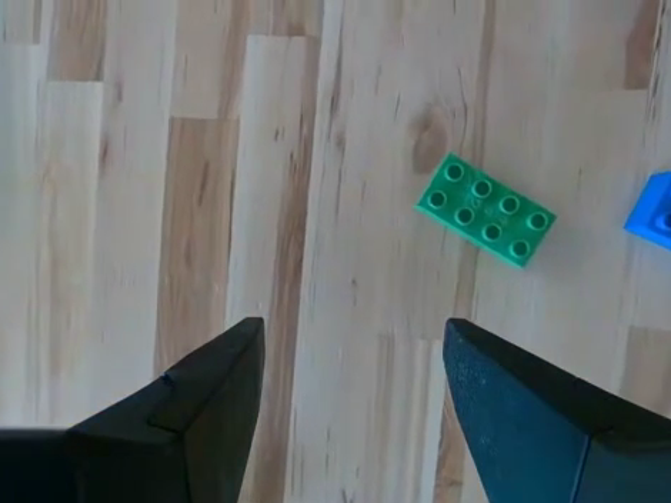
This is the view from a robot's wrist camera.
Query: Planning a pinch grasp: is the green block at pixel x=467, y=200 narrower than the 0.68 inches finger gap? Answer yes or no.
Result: No
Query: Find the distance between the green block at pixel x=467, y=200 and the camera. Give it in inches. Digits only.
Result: 9.4
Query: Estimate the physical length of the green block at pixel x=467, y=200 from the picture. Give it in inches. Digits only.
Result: 2.5
